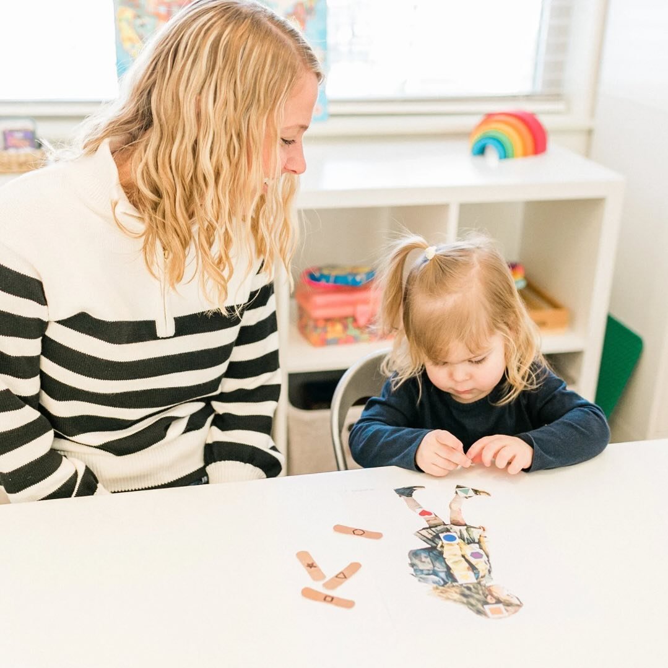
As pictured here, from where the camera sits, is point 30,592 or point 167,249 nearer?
point 30,592

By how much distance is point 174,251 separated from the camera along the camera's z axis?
3.37 ft

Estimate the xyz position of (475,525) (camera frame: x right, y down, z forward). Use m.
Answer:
(0.16, 0.22, 0.93)

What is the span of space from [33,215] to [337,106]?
1196 mm

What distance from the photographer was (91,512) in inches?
37.0

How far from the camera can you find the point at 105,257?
1.05 metres

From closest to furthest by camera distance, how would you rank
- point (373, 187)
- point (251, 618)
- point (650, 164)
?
point (251, 618) → point (373, 187) → point (650, 164)

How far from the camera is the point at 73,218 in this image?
3.37 feet

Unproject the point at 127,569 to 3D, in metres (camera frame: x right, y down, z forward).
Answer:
(-0.22, 0.25, 0.84)

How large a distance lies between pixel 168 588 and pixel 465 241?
2.20 ft

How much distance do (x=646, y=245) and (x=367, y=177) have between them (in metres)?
0.73

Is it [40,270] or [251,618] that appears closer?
[251,618]

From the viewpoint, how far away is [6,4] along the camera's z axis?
1859 millimetres

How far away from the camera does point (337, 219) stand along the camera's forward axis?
2080 millimetres

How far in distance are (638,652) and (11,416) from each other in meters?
0.79

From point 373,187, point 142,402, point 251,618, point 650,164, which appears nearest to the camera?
point 251,618

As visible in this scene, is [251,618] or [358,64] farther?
[358,64]

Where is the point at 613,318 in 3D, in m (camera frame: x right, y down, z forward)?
(0.72, -0.04, 2.09)

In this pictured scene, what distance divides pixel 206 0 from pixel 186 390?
21.1 inches

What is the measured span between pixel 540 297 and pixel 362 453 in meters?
1.03

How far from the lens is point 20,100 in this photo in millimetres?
1911

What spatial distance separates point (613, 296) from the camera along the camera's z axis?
2.10m

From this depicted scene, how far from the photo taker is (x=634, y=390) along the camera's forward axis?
201 cm
